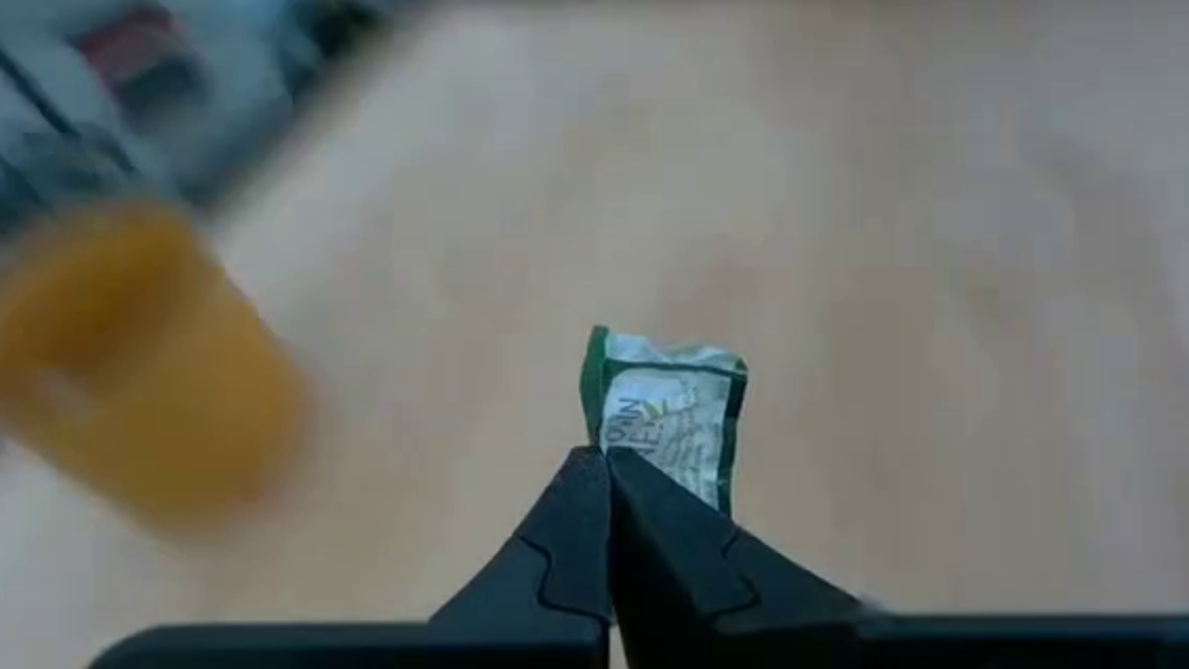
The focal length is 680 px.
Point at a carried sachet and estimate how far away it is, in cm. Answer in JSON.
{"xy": [666, 415], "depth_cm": 12.0}
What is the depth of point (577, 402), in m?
0.286
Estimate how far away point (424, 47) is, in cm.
53.9
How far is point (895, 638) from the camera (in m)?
0.034
